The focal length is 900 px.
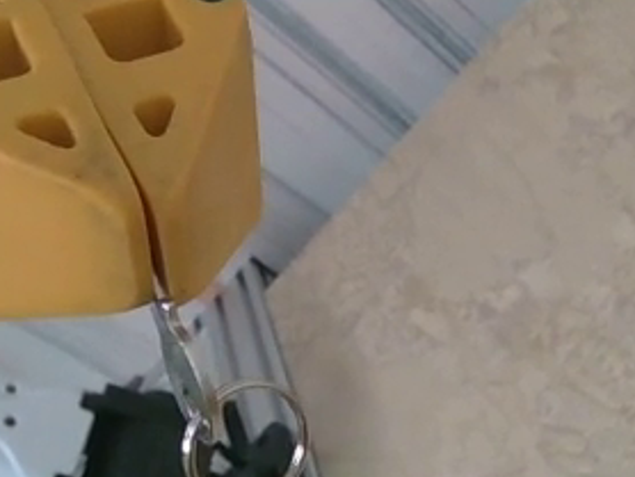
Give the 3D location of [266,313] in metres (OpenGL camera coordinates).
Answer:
(-0.041, -0.060, -0.724)

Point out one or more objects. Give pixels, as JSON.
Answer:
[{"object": "small silver key", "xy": [167, 341]}]

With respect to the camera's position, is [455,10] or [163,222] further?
[455,10]

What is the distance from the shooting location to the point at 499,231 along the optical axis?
548 mm

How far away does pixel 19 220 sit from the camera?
0.10 metres

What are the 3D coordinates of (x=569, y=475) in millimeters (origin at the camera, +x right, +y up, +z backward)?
(115, -108, -409)

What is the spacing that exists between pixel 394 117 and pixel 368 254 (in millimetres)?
168

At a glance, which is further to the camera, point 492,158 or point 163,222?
point 492,158

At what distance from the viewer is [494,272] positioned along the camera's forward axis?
1.738 feet

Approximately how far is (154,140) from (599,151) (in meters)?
0.46

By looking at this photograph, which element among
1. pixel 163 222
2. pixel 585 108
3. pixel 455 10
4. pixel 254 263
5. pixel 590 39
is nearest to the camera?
pixel 163 222

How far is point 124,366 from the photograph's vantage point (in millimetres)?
821

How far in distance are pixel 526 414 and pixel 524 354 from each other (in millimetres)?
36

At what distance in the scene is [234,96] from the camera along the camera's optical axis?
0.11 metres

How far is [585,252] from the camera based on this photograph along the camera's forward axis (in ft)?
1.57

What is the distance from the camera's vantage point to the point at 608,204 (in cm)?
48.7

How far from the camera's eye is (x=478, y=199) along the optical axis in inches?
22.97

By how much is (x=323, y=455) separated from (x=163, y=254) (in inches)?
18.97
